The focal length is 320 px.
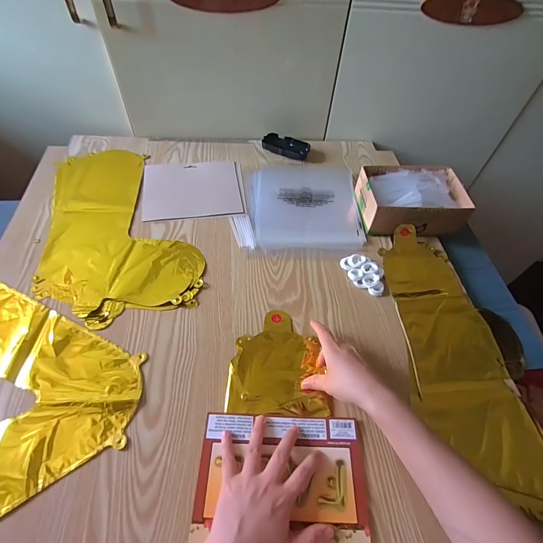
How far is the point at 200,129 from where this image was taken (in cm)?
79.6

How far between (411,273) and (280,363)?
28.7 cm

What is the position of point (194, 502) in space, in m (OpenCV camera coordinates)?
(-0.086, 0.259, 0.363)

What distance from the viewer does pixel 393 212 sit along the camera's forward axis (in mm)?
577

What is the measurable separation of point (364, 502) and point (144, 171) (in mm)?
700

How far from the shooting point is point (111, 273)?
53.7 cm

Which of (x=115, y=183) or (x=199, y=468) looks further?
(x=115, y=183)

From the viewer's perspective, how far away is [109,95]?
71.4cm

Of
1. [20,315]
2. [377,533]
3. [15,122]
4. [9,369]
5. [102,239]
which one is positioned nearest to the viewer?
[377,533]

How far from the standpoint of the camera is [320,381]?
418mm

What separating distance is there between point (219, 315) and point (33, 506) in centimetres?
30.1

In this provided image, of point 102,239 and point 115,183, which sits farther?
point 115,183

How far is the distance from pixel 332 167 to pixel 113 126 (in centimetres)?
52.3

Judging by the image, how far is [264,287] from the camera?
54.0 centimetres

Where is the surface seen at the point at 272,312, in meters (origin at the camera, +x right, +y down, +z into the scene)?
(0.001, 0.064, 0.512)

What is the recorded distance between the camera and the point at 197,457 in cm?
38.9

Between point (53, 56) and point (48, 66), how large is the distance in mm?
27

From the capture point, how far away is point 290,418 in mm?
422

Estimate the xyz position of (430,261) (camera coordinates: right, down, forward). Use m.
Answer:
(0.289, -0.018, 0.587)

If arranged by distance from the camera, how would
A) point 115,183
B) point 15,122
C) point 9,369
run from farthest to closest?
point 15,122
point 115,183
point 9,369

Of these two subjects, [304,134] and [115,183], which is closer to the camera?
[115,183]

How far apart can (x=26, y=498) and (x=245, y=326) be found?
315mm

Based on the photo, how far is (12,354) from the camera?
17.71 inches
